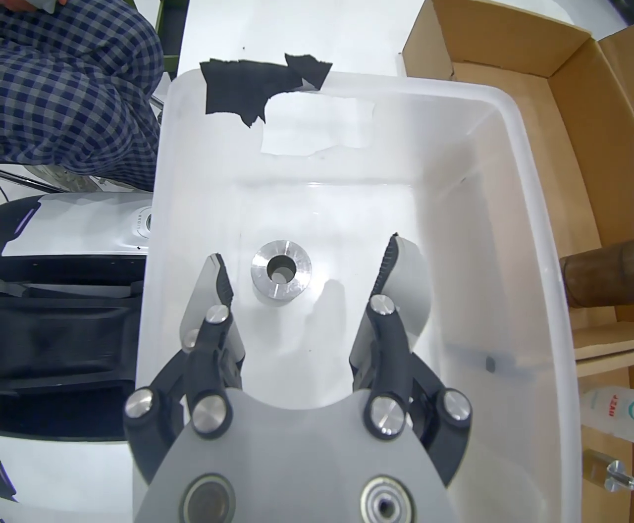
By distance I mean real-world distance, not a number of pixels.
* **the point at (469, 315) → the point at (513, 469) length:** 8.9 centimeters
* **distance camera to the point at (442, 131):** 15.8 centimeters
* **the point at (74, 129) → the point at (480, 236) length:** 50.5 centimeters
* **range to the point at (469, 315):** 15.9 centimeters
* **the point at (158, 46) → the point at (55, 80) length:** 20.0 centimeters
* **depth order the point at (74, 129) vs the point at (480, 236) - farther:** The point at (74, 129)
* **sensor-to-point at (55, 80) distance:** 28.7 centimeters
